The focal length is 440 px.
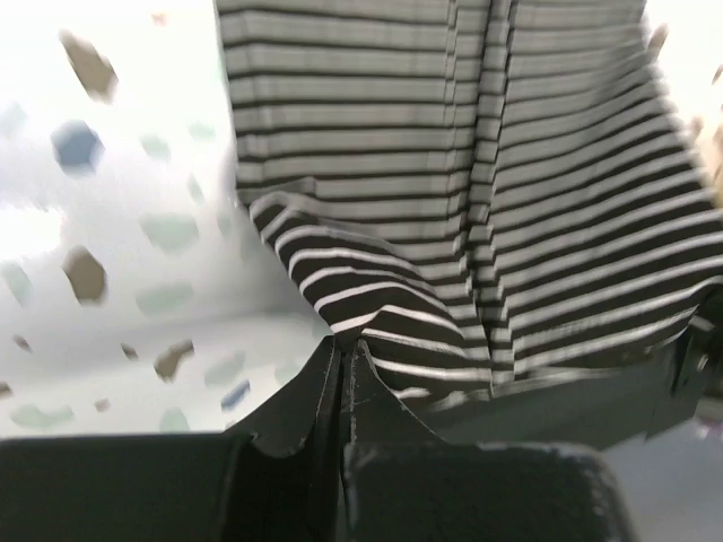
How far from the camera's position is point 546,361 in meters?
0.200

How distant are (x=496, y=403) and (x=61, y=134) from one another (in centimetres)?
25.8

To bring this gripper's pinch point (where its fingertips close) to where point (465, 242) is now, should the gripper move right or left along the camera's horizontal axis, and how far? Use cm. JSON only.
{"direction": "right", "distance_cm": 5.5}

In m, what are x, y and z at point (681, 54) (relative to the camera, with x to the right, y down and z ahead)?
(0.178, -0.125, 0.248)

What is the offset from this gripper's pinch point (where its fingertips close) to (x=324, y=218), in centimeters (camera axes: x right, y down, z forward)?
(-1.0, -4.7, 3.0)

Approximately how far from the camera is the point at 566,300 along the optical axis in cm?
20.4

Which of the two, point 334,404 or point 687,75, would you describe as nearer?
point 334,404

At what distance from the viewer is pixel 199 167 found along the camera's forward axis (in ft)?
0.533

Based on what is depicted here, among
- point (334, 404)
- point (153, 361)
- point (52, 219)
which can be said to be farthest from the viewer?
point (153, 361)

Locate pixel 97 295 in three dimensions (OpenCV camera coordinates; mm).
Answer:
(-101, 8, 162)

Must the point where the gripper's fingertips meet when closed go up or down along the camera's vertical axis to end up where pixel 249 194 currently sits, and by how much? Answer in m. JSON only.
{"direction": "up", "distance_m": 0.055}

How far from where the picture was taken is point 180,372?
0.186 meters

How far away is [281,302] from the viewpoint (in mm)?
195

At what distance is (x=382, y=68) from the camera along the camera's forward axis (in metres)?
0.174

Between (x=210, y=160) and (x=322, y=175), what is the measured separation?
0.140 ft

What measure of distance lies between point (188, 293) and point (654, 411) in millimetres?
383

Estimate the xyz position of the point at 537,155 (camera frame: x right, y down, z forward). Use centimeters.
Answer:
(8.2, -5.8, 21.2)

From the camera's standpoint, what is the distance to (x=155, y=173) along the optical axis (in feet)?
0.514

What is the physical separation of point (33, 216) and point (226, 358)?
0.089 m

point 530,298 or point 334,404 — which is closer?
point 334,404

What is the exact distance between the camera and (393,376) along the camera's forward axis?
14.7 centimetres

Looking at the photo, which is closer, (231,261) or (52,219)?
(52,219)

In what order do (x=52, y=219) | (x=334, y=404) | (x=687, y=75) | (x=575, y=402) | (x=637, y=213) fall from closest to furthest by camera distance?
(x=334, y=404)
(x=52, y=219)
(x=637, y=213)
(x=687, y=75)
(x=575, y=402)

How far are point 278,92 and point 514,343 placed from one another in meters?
0.148

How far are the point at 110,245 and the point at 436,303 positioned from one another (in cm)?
12.2

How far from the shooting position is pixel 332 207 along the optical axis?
7.14 inches

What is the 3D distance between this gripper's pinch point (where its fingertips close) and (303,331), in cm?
6.0
